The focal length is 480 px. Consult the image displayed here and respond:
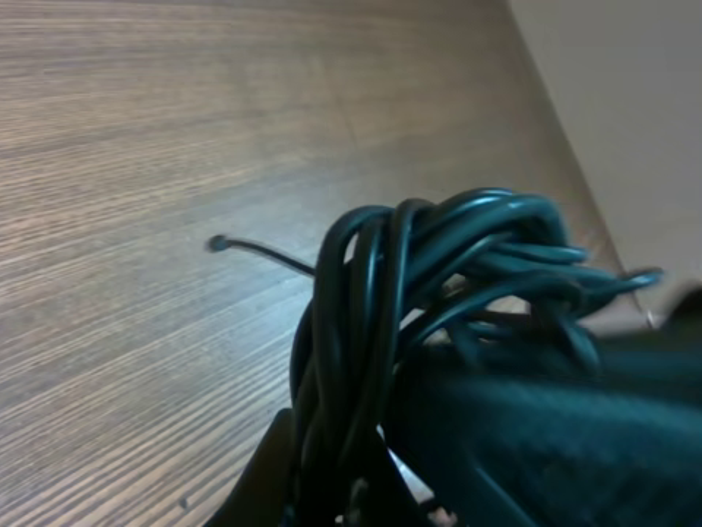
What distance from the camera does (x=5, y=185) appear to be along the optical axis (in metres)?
0.26

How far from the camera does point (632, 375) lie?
0.257 feet

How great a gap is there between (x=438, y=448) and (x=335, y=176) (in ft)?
1.21

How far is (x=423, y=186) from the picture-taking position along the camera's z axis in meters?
0.51

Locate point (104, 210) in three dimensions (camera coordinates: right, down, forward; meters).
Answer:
(-0.156, -0.034, 0.291)

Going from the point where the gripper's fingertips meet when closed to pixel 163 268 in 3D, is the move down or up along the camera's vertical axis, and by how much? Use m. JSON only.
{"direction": "up", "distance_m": 0.031}

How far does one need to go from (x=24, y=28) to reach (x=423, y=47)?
42.6cm

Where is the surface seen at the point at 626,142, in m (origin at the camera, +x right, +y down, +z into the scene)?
(0.419, -0.184, 0.741)

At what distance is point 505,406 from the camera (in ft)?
0.25

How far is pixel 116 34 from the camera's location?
326 mm

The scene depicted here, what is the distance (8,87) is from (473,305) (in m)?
0.32

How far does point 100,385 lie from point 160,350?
0.131ft

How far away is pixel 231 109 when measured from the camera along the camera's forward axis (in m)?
0.37

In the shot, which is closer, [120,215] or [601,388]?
[601,388]

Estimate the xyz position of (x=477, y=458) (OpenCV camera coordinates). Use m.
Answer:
(0.020, 0.031, 0.075)

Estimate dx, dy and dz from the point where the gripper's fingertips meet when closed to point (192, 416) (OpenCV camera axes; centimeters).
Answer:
(-9.5, 6.3, 20.1)

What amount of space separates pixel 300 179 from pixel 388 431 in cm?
33.8

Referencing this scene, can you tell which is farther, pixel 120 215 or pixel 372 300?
pixel 120 215

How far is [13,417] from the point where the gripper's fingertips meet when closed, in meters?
0.23

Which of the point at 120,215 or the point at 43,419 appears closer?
the point at 43,419

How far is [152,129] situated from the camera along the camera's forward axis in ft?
1.07

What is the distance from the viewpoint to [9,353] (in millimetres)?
242

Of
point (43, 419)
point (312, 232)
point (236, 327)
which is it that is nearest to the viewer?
point (43, 419)

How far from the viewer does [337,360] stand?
80 millimetres

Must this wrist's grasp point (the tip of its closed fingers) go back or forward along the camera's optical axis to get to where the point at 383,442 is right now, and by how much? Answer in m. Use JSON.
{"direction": "back", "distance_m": 0.017}

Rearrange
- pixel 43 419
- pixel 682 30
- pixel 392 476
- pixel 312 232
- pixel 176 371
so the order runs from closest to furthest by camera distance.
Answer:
pixel 392 476 → pixel 43 419 → pixel 176 371 → pixel 312 232 → pixel 682 30

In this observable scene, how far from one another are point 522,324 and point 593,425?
0.071 feet
